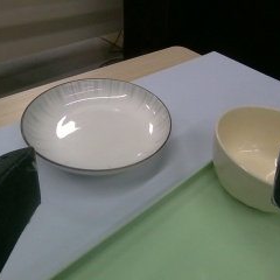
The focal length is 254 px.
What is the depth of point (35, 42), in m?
1.382
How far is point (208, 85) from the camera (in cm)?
43.7
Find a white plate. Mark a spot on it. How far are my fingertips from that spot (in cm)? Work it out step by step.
Where the fingertips would meet: at (151, 156), depth ≈ 11.4 cm
White plate: at (95, 125), depth ≈ 33.6 cm
Ahead = object depth - fingertip depth = 33.6 - 11.4 = 22.2 cm
Right of the fingertips ≈ -5.5 cm
Down from the fingertips ≈ -2.7 cm
Straight-line distance = √(ahead² + right² + down²) = √(22.2² + (-5.5)² + (-2.7)²) = 23.0 cm
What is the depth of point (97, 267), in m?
0.206
